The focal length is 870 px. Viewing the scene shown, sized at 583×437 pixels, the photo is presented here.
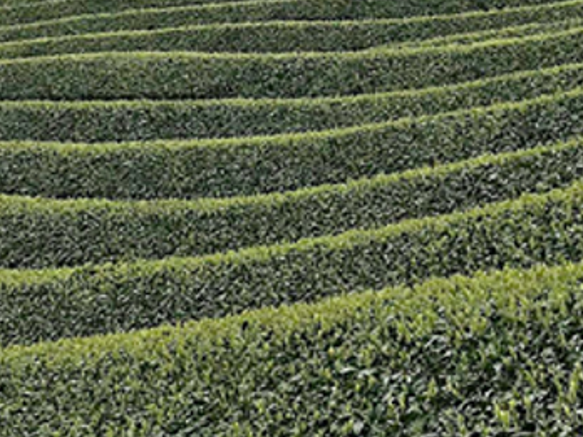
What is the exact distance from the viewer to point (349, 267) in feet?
27.0

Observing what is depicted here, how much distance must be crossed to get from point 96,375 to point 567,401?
400 cm

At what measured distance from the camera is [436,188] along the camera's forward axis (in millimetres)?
9685

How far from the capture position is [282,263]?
873 cm

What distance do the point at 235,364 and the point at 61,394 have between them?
1560 millimetres

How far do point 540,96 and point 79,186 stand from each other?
6.73 metres

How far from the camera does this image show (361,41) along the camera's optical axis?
56.5ft

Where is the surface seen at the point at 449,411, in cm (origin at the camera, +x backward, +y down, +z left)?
(-483, 107, -88)

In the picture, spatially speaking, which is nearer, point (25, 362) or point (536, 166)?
point (25, 362)

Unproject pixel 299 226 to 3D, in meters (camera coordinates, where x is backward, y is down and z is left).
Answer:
(-10.13, 0.09, -0.10)

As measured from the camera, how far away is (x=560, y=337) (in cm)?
498

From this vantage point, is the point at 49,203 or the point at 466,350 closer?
the point at 466,350

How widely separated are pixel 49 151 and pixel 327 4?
8053mm

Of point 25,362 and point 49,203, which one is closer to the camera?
point 25,362

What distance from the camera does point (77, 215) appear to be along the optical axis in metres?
11.7

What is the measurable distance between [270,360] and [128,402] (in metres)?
1.12

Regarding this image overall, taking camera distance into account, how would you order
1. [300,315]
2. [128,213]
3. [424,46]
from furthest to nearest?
1. [424,46]
2. [128,213]
3. [300,315]

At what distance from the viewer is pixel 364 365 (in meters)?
5.65

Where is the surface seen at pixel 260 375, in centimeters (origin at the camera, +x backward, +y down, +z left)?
(-611, 109, 21)

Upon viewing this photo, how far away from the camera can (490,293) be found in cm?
594

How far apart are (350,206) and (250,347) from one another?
380 cm

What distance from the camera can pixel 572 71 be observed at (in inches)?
484

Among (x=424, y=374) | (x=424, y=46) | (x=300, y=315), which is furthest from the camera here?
(x=424, y=46)
